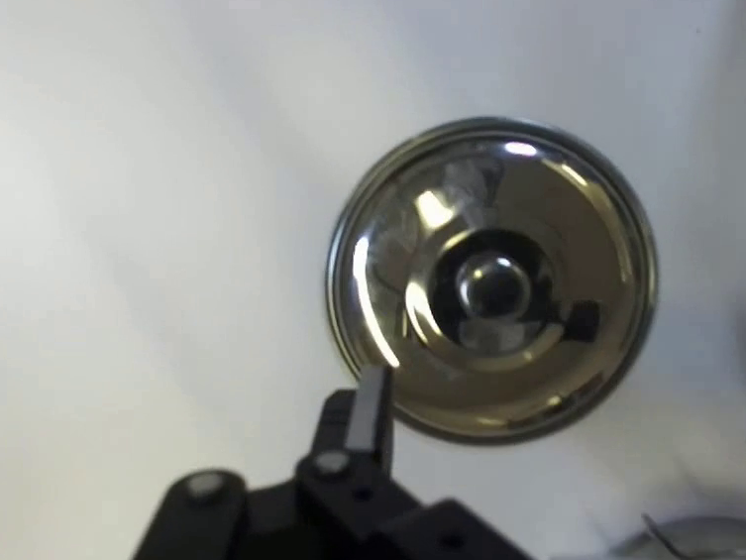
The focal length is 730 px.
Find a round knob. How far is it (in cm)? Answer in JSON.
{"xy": [494, 281], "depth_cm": 20.1}
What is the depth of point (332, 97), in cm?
19.9
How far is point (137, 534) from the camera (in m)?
0.222
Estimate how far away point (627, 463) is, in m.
0.213
